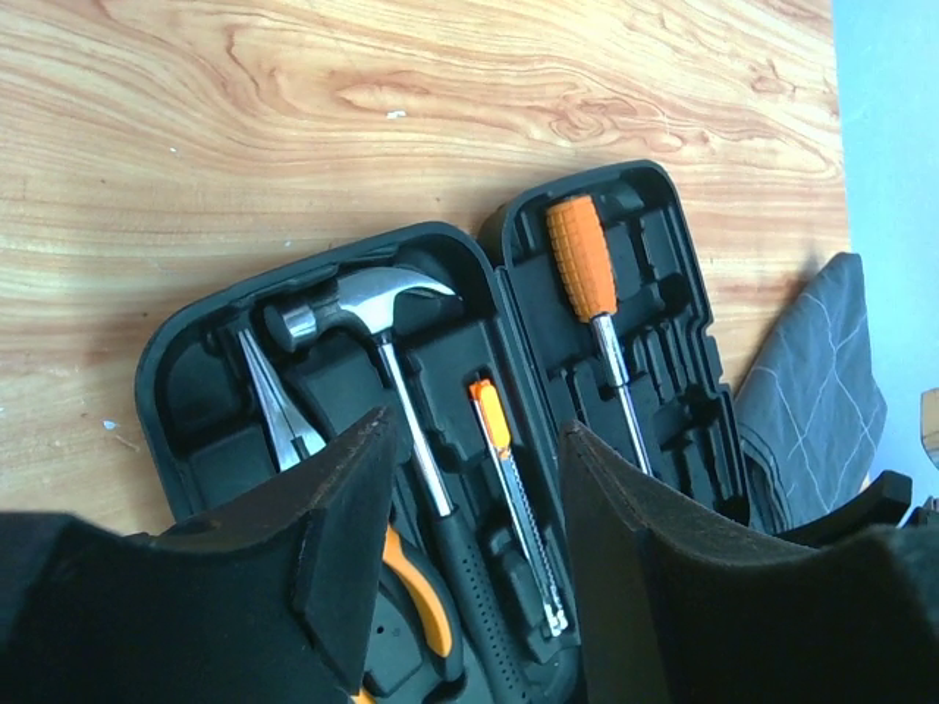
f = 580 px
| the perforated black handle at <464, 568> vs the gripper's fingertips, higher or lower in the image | lower |
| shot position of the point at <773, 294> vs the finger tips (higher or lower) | higher |
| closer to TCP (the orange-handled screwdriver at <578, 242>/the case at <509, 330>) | the case |
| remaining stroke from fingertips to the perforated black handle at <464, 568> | 5 mm |
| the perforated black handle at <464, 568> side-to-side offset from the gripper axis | 5 mm to the left |
